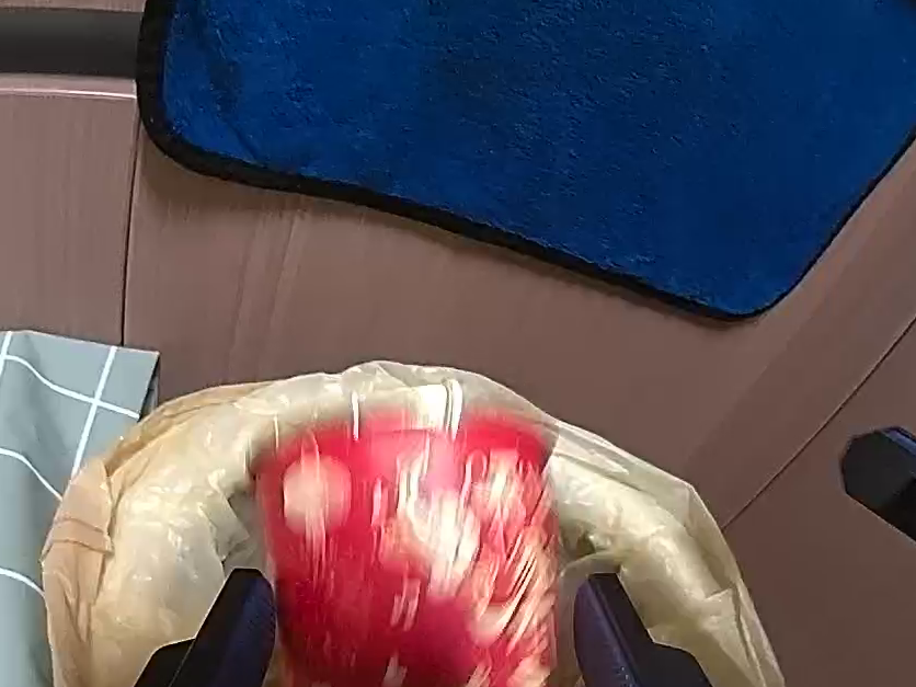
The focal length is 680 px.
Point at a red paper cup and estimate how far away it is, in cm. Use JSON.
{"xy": [420, 654], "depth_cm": 9.9}
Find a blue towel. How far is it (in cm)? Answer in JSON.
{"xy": [529, 30], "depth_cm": 21.1}
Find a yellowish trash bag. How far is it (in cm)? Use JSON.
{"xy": [135, 545], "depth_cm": 17.6}
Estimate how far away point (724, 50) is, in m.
0.230
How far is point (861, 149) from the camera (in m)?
0.286
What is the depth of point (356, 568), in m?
0.102
